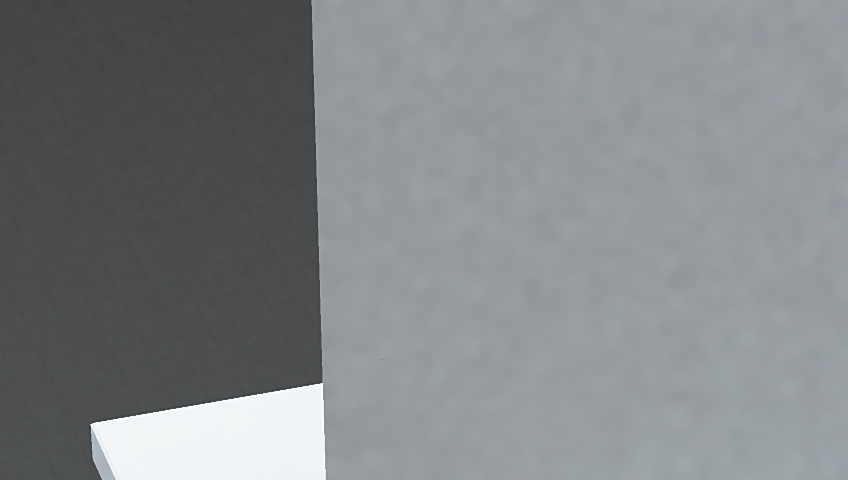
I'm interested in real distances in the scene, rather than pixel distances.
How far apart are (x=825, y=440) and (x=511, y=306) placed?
170 millimetres

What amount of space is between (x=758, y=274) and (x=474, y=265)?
142 mm

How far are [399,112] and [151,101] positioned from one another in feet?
9.238

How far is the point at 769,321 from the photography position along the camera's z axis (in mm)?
1853

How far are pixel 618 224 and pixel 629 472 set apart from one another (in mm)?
142

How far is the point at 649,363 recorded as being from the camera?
188.1 centimetres

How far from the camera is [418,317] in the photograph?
189.9cm

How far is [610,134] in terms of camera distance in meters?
1.824

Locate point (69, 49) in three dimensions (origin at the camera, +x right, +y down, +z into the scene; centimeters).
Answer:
(-44.7, -24.0, 477.0)

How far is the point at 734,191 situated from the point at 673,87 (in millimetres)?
61

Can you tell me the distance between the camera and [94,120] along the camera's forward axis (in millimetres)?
4597

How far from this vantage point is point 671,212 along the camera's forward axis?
6.027ft

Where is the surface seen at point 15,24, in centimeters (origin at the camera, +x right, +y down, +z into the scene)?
(-52.2, -27.6, 483.6)

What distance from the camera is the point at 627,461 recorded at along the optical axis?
1911 mm

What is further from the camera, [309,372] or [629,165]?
[309,372]

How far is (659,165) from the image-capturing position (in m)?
1.826

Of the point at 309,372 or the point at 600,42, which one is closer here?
the point at 600,42

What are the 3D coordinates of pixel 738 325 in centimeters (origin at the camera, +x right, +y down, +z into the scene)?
(15.5, 4.2, 185.9)

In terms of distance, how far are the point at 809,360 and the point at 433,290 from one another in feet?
0.624

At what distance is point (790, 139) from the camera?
1803 mm
